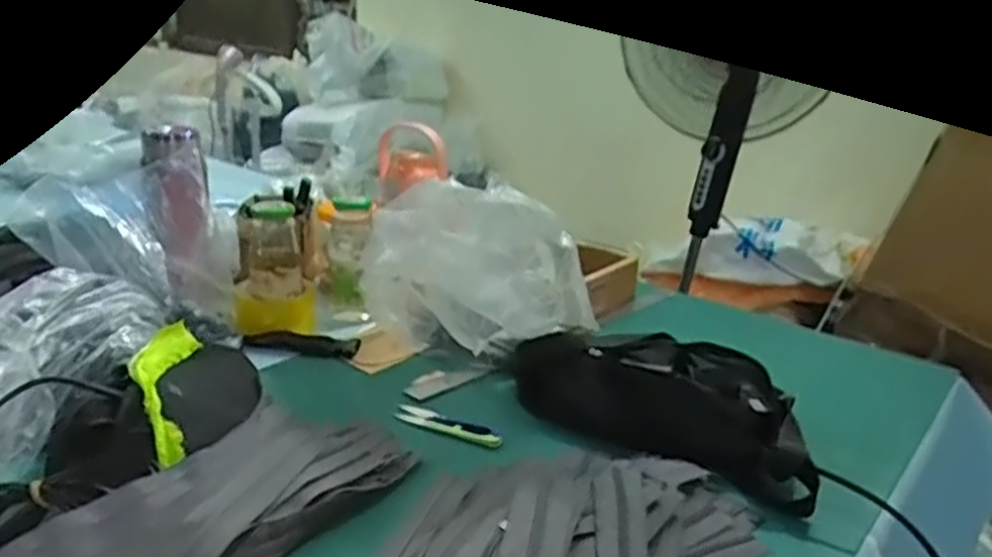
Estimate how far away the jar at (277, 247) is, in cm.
94.4
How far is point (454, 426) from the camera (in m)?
0.732
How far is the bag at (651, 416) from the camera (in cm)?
73.4
